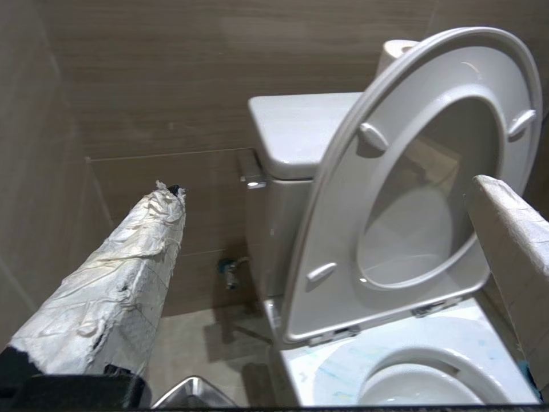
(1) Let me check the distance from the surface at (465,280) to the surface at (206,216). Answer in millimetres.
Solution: approx. 553 millimetres
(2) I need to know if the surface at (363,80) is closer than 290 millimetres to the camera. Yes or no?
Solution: no
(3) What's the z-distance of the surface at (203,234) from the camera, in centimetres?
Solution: approx. 89.3 centimetres
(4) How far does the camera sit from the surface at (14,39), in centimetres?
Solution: approx. 43.3 centimetres
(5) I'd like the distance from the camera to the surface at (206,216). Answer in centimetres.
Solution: approx. 85.1 centimetres
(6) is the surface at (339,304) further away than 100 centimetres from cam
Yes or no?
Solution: no
